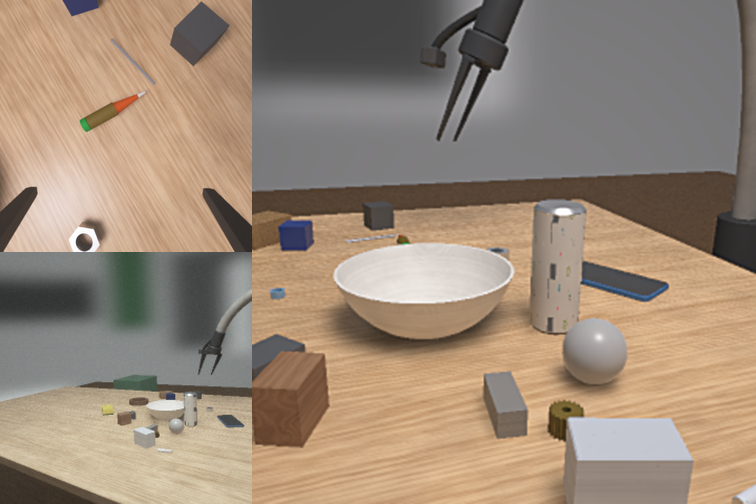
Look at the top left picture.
Looking at this photo, what's the depth of the block @ (197, 33) (m)?
=> about 0.228 m
What's the as-the-crow-flies distance from pixel (198, 7) to the nut @ (90, 230) (m)?
=> about 0.279 m
Quick sanity check: the marker @ (107, 112) more than 0.6 m out from the camera?
=> no
What's the depth of pixel (3, 105) in this frame (m)?
=> about 0.285 m
